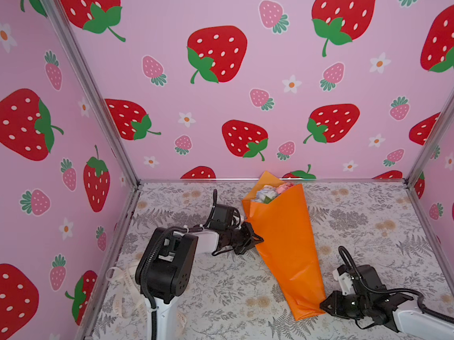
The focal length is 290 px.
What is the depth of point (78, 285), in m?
0.897
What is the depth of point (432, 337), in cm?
55.0
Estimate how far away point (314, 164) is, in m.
1.216
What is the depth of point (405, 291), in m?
0.688
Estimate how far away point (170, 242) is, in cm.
63.0
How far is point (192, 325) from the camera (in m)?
0.861
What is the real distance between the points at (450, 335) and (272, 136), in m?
0.842
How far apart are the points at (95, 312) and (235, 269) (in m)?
0.455
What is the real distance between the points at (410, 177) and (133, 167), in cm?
118.4
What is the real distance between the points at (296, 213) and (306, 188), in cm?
17.7
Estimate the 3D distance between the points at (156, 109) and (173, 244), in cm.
61.2
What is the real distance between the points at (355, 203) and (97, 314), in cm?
99.3
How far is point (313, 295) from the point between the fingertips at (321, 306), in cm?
4.1
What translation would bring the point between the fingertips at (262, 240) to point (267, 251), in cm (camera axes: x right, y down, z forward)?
1.8, 3.4, -3.9
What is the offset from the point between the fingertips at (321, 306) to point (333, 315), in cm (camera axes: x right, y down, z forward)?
1.2, -0.9, -9.8
